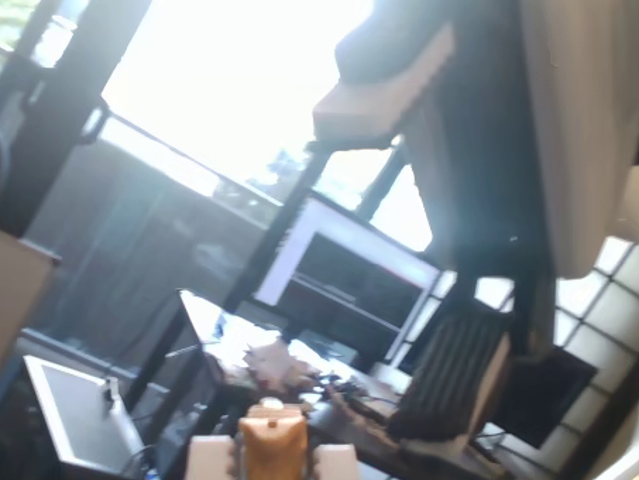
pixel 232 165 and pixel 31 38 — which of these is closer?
pixel 31 38

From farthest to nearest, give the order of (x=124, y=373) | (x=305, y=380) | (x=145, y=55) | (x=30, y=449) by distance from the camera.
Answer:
(x=124, y=373), (x=145, y=55), (x=305, y=380), (x=30, y=449)

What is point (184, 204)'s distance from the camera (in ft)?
10.047

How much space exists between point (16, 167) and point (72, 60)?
1.111 ft

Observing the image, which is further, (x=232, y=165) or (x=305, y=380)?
(x=232, y=165)

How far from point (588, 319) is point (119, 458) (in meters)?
2.069

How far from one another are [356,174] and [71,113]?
44.66 inches

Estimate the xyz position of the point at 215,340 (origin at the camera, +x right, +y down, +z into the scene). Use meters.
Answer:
(-0.250, 0.242, 2.047)

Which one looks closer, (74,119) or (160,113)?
(74,119)

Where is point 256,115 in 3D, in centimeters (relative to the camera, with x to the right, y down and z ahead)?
(-22.6, -44.4, 307.2)

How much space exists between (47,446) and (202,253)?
1489mm

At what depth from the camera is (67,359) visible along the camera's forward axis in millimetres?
3011

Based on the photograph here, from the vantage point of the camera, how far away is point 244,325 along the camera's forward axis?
7.601ft

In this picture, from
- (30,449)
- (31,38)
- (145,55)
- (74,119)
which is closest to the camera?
(30,449)

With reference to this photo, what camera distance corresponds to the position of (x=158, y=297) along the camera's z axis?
3.096m

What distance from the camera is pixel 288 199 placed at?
3154 millimetres

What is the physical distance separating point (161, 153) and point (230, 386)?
4.470 ft

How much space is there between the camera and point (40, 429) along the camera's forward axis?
1722 millimetres

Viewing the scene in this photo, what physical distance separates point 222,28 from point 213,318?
3.788 feet

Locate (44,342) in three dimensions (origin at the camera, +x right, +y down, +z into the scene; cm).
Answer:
(-97.4, 36.2, 301.5)

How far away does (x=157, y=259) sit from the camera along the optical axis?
306.2cm

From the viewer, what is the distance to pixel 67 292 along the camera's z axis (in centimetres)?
300.9

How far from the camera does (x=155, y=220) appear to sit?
3039 mm
